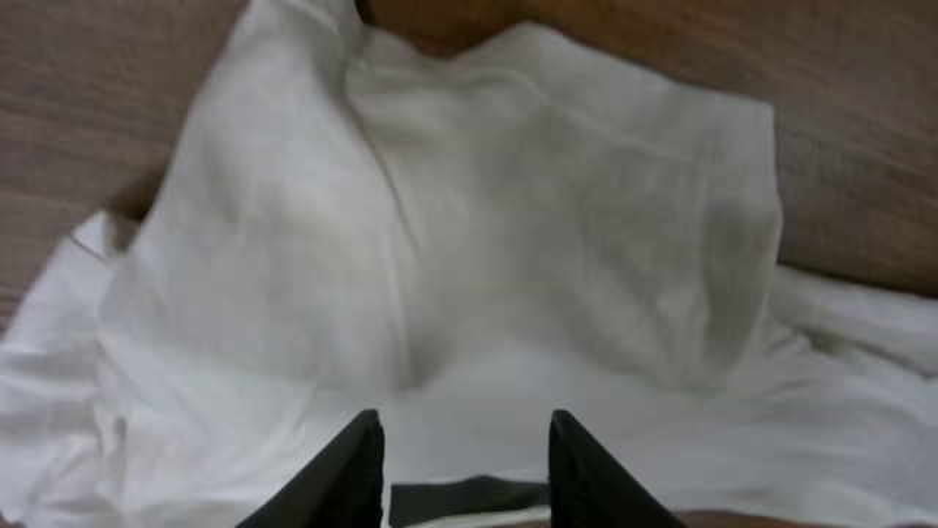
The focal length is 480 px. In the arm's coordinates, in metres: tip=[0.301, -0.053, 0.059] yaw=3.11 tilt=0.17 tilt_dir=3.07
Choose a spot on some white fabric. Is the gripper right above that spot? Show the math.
White fabric: pixel (458, 241)
Going straight down, the gripper lands at: (432, 278)
Offset right in the image: about 0.009 m
Offset up in the image: about 0.014 m
Image right, in the arm's axes = (cos(yaw), sin(yaw)) = (cos(3.11), sin(3.11)) = (-1.000, 0.032)
Image up, in the arm's axes = (-sin(yaw), cos(yaw)) = (-0.032, -1.000)
Move = offset right * image right + offset up * image up = 0.009 * (-1.000, 0.032) + 0.014 * (-0.032, -1.000) = (-0.009, -0.014) m
Goal = tip + move = (0.301, -0.053) + (-0.009, -0.014) = (0.292, -0.067) m
Length of the move = sqrt((-0.009)^2 + (-0.014)^2) = 0.017 m
Lined up (within 0.02 m)? 0.017 < 0.02, so yes
